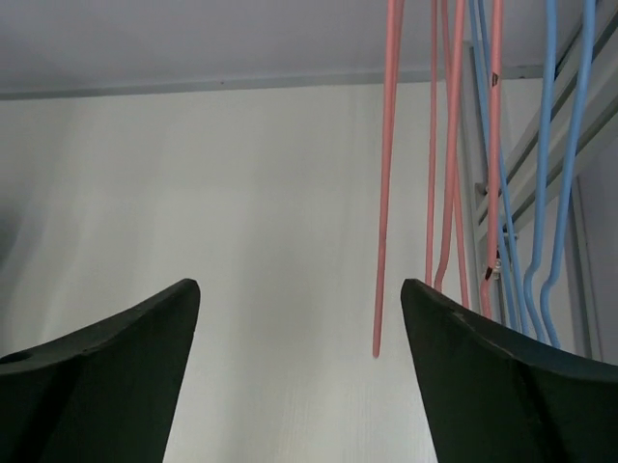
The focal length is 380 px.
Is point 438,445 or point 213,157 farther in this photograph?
point 213,157

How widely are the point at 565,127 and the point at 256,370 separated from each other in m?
0.439

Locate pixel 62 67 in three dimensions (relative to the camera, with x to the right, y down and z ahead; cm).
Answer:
(-46.3, -31.5, 70.1)

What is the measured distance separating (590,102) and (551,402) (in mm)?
238

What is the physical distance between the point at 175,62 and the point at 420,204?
1.604 ft

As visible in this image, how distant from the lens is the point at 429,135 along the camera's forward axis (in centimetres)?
57.7

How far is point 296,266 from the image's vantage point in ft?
1.795

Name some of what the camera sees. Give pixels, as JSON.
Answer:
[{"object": "bare pink hangers", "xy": [386, 193]}]

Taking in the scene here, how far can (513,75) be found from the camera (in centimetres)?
58.9

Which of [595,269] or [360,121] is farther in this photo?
[360,121]

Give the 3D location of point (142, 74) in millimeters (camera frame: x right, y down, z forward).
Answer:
(-312, -300, 702)

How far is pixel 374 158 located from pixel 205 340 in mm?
367

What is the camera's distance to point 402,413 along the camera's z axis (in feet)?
1.520

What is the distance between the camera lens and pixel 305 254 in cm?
55.1

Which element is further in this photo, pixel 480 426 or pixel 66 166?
pixel 66 166

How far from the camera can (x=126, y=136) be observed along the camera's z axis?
0.683 meters

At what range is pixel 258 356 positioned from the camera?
1.694 feet

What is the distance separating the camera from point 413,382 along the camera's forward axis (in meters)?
0.472
